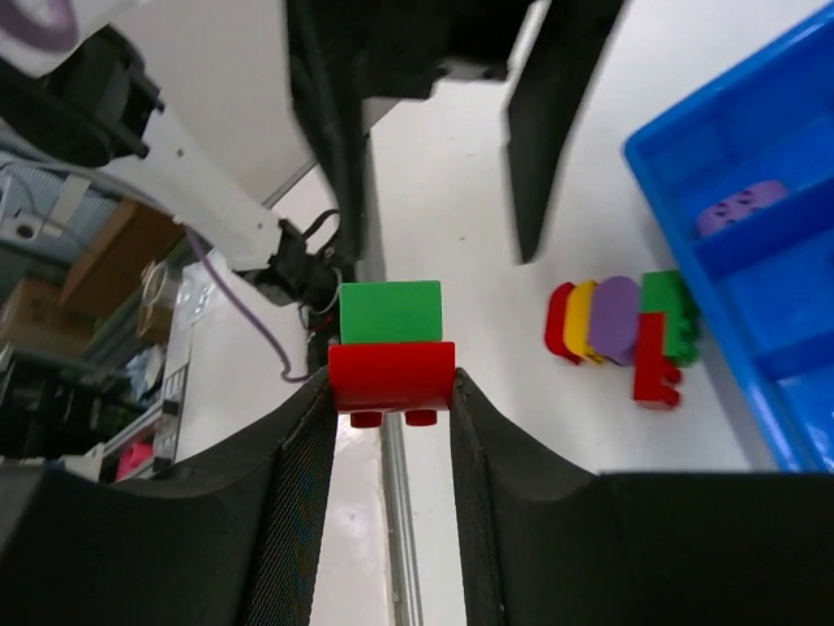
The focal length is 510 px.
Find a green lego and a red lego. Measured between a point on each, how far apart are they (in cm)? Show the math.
Green lego: at (388, 313), depth ≈ 15.2 cm
Red lego: at (391, 376), depth ≈ 12.5 cm
Difference across the image ≈ 1.6 cm
Depth difference = 15.2 - 12.5 = 2.7 cm
Straight-line distance = sqrt(difference across the image^2 + depth difference^2) = sqrt(1.6^2 + 2.7^2) = 3.1 cm
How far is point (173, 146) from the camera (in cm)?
44.0
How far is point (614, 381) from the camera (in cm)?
39.6
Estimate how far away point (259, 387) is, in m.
0.764
